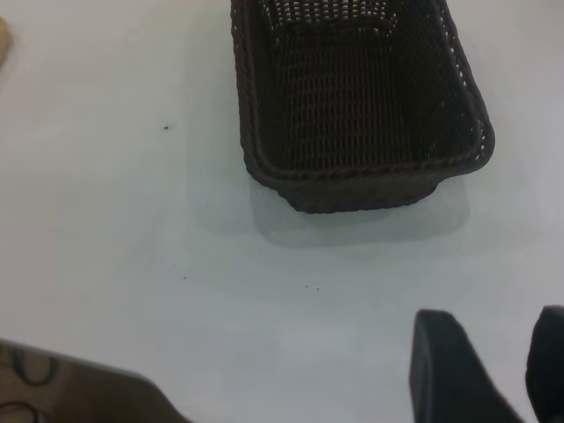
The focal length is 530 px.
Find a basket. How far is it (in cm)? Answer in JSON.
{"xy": [363, 112], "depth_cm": 54.2}
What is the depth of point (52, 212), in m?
0.499
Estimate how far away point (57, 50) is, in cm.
60.7
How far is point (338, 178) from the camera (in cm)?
39.2
